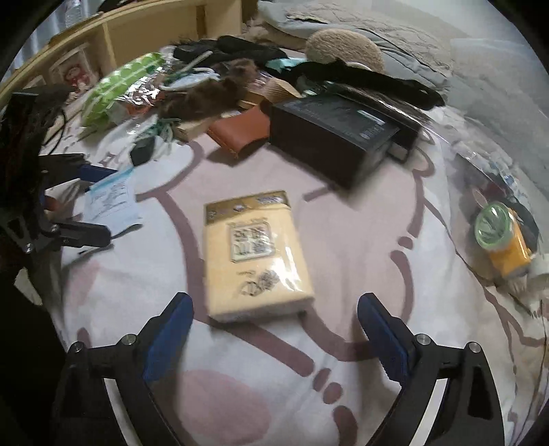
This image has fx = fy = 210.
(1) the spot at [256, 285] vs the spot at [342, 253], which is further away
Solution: The spot at [342, 253]
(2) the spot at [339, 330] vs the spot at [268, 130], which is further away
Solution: The spot at [268, 130]
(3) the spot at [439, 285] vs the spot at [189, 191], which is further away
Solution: The spot at [189, 191]
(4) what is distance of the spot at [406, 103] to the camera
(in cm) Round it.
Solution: Roughly 19 cm
